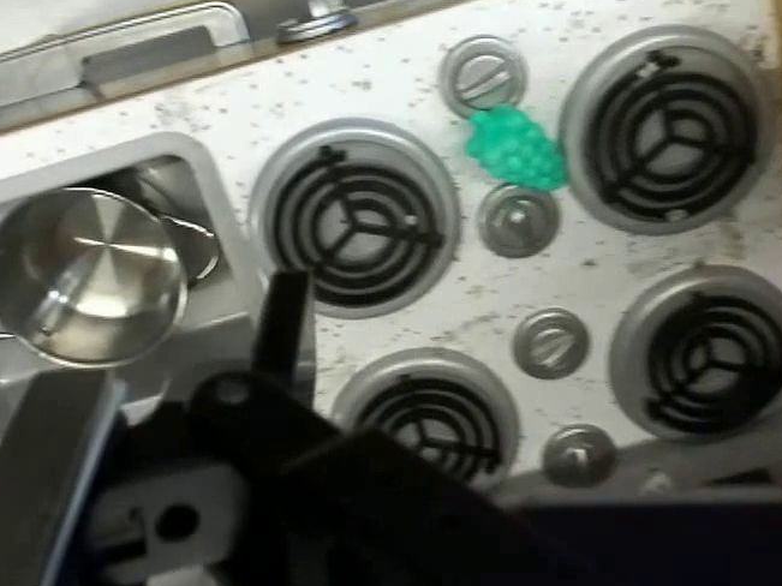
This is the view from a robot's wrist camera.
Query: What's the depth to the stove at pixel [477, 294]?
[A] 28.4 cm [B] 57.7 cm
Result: [B]
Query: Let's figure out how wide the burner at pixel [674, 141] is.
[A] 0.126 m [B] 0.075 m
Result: [A]
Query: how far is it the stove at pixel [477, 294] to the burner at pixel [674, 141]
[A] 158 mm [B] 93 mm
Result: [A]
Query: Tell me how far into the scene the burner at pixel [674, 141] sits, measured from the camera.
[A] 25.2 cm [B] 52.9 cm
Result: [B]
